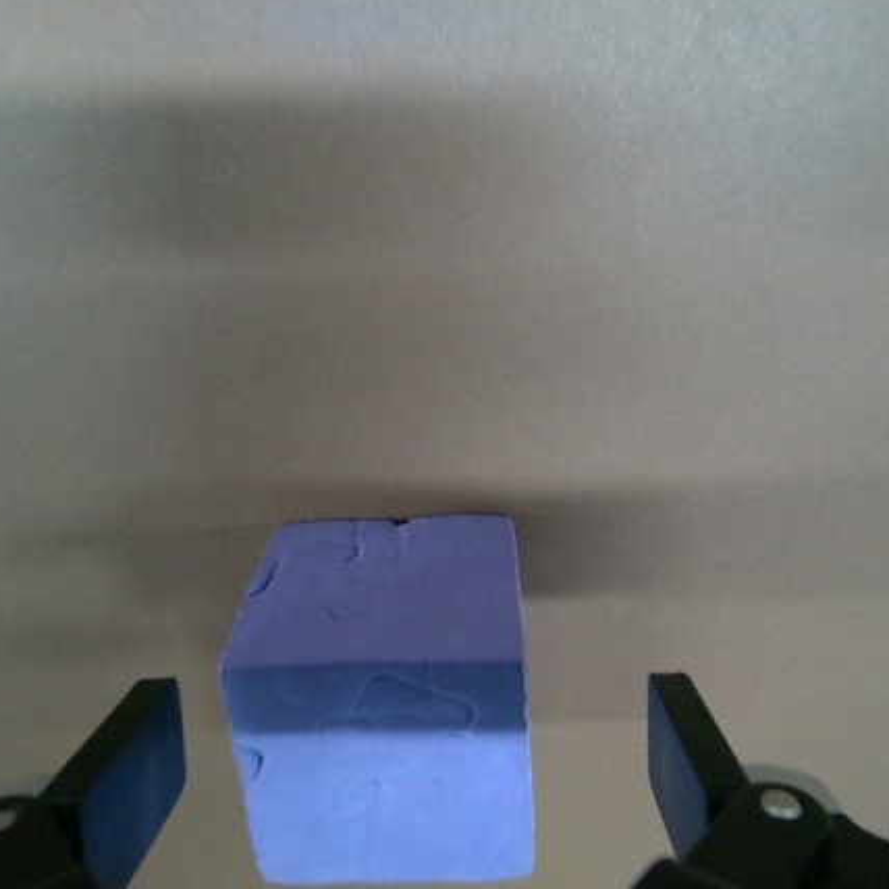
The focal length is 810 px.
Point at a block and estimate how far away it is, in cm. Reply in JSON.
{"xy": [385, 723], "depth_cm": 14.1}
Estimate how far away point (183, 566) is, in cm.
19.7
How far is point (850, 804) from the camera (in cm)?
22.6
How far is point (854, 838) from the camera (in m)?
0.103
